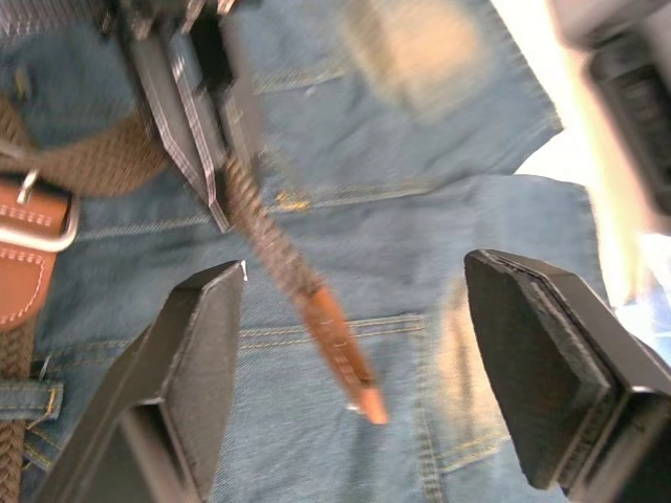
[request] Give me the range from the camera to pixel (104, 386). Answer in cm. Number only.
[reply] 6.2
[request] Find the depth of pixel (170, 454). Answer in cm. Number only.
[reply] 6.4
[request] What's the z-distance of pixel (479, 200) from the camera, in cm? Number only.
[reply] 30.0
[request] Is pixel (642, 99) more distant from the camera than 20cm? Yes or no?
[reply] Yes.
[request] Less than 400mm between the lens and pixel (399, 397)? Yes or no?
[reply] Yes.
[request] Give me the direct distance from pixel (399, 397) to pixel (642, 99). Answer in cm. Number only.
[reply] 43.4
